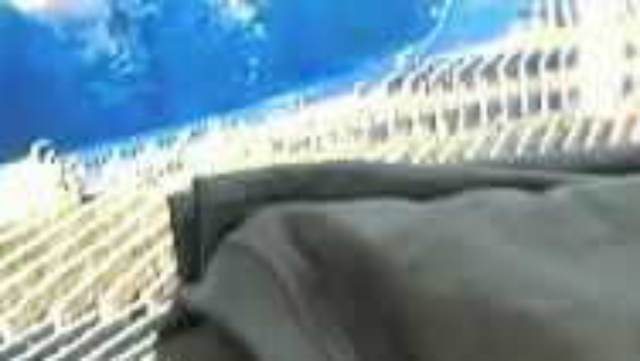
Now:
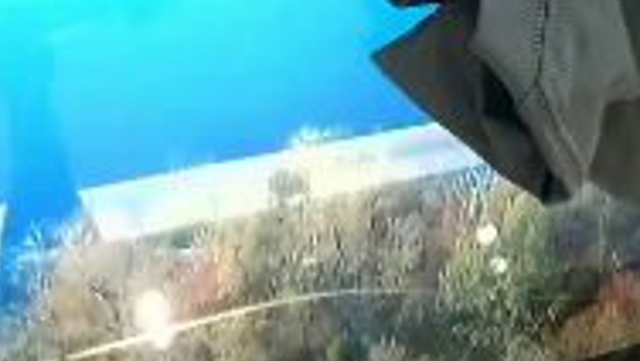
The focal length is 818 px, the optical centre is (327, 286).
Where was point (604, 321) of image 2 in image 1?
out of view
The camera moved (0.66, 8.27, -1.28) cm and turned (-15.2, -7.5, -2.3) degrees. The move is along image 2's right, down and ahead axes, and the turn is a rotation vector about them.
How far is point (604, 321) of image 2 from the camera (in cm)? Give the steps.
In image 1: out of view, so can't triangulate
Depth by eye ≈ 48.8 cm
